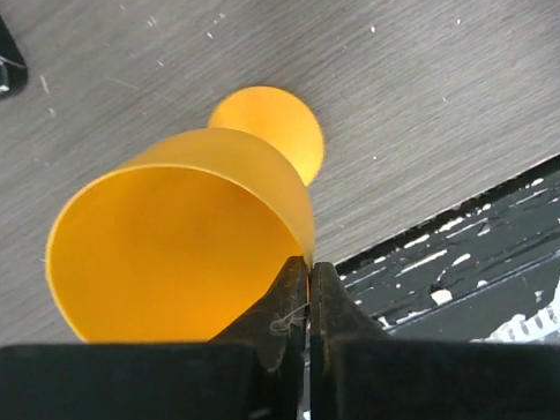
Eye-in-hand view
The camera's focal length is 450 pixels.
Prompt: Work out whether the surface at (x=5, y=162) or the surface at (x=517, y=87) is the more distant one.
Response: the surface at (x=5, y=162)

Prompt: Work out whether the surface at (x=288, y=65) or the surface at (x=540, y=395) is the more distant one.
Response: the surface at (x=288, y=65)

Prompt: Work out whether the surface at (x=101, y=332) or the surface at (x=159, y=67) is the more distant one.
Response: the surface at (x=159, y=67)

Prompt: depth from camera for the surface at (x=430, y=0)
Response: about 253 mm

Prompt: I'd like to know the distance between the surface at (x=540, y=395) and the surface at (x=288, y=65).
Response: about 262 mm

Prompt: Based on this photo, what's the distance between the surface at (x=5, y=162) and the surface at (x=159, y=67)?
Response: about 126 mm

